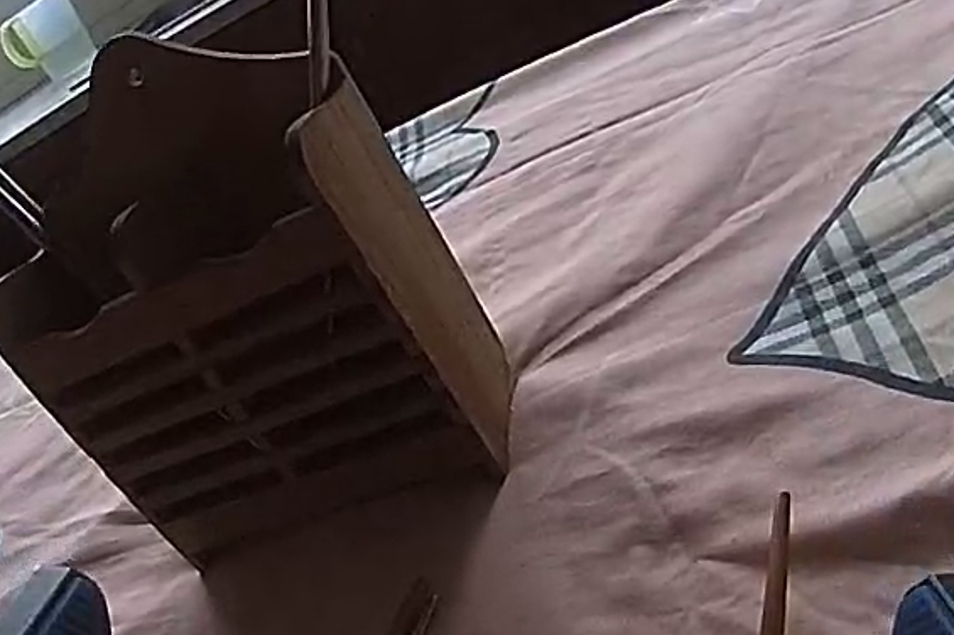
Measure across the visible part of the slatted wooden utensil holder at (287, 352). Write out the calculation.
Real span ~ 18.5 cm
Edges: (92, 73), (344, 505)
Span in the image = sqrt((344 - 92)**2 + (505 - 73)**2) = 500 px
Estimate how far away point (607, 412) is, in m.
0.36
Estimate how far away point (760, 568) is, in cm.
26.6
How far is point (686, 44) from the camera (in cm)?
58.7
